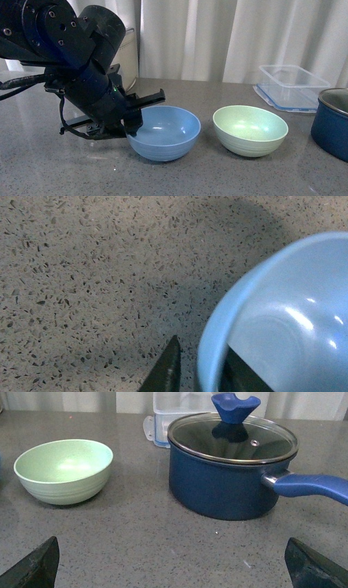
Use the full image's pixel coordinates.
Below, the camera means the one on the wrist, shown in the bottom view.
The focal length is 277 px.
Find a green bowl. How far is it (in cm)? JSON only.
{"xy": [64, 470], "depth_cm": 42.7}
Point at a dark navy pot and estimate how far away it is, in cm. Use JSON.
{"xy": [229, 466], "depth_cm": 29.9}
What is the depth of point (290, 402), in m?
0.707
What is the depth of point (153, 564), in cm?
28.8
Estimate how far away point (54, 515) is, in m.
0.361
